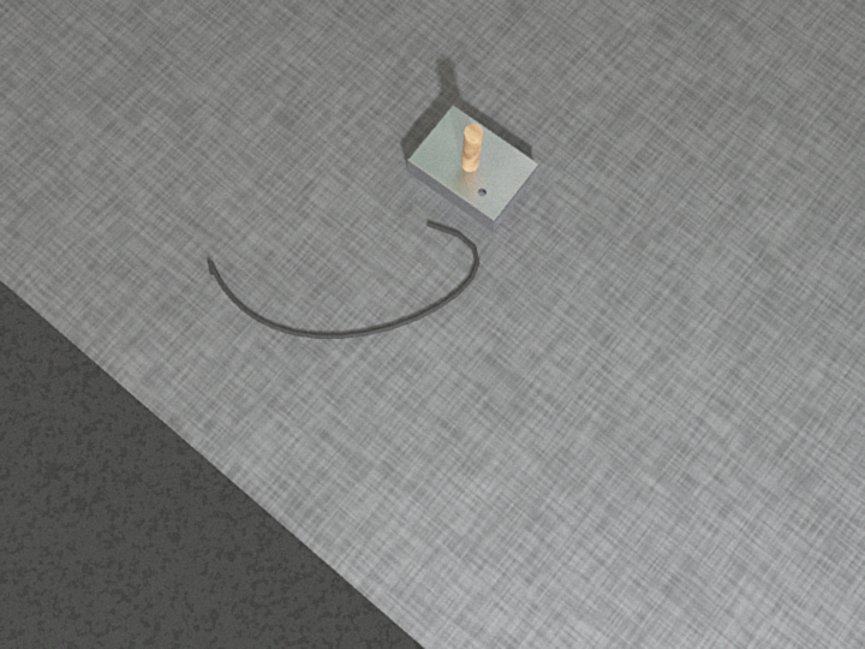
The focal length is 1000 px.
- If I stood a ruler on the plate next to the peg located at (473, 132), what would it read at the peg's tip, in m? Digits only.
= 0.042
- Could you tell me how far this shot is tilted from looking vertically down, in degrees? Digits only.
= 14
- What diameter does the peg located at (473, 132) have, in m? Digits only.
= 0.010
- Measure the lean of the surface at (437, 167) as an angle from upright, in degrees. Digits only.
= 90
